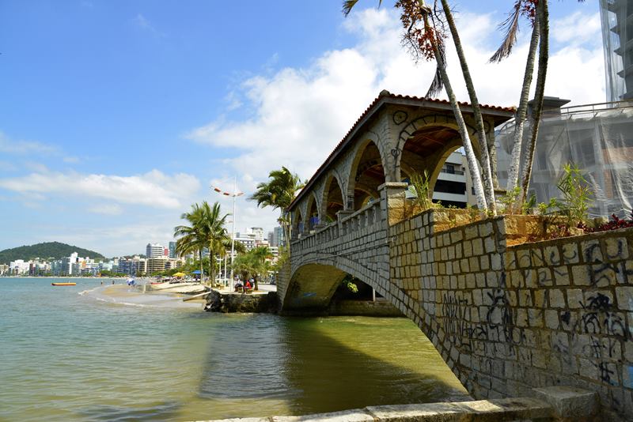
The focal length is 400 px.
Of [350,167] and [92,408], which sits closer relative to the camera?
[92,408]

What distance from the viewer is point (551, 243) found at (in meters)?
4.66

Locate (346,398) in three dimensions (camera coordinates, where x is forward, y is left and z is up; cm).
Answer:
(893, -66, -417)

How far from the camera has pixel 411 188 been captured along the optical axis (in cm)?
940

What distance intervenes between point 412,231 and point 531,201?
7.42ft

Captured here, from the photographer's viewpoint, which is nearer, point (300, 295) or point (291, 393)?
point (291, 393)

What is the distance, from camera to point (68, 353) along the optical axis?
48.1 ft

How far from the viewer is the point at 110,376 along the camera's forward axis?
1109cm

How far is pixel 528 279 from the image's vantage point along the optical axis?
16.5 ft

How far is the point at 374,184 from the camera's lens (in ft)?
63.3

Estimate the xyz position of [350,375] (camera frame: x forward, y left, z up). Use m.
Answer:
(11.11, -0.93, -4.55)

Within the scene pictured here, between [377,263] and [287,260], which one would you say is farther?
[287,260]

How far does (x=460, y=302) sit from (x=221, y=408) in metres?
5.23

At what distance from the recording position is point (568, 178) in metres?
5.69

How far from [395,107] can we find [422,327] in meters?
5.41

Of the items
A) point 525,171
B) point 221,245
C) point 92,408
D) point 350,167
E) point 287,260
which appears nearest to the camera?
point 525,171

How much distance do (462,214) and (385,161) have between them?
3.14 m

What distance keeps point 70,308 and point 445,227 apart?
122ft

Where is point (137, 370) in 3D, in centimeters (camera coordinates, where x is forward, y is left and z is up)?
(1191, 530, -472)

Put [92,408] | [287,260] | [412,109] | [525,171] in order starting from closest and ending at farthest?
[525,171], [92,408], [412,109], [287,260]

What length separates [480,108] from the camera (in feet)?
34.4

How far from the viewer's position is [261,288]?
158 feet

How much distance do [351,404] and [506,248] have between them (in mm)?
5085
